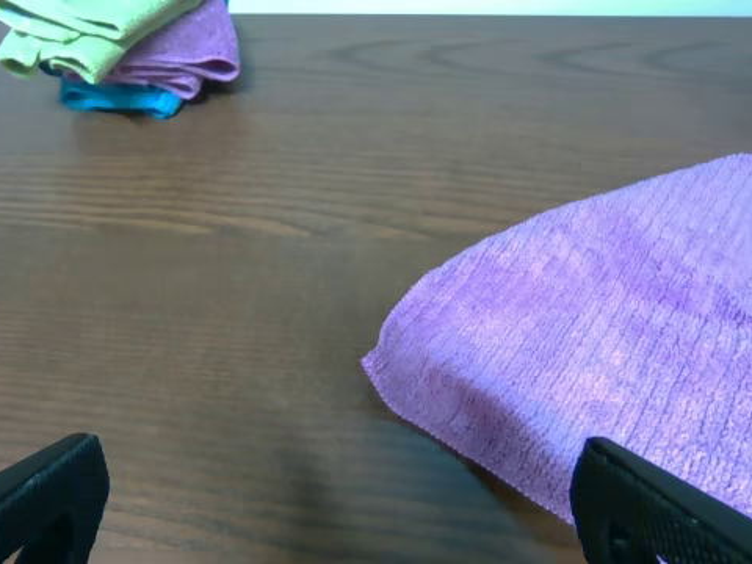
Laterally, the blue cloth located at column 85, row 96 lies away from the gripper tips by 20.4 cm to the left.
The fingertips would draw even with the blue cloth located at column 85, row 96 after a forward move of 36.5 cm.
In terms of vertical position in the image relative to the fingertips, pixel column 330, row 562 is further down.
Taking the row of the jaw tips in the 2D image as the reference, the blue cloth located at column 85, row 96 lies above it.
